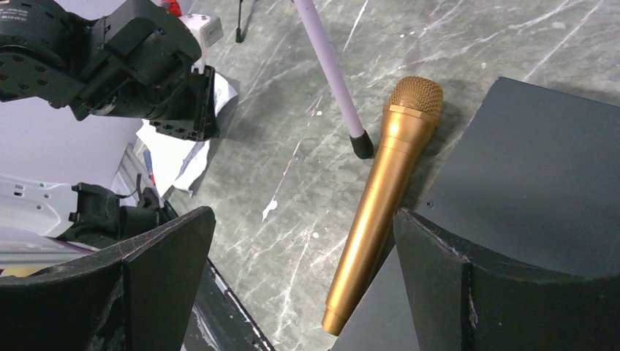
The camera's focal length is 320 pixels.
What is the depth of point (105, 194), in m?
0.487
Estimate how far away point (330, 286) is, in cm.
29.2
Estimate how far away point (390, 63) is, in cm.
32.7
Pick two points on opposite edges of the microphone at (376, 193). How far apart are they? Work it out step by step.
Physical size ≈ 22.5 cm
Edge pixels: (323, 315), (427, 79)
Size in pixels = √((427 - 323)² + (315 - 79)²) = 258 px
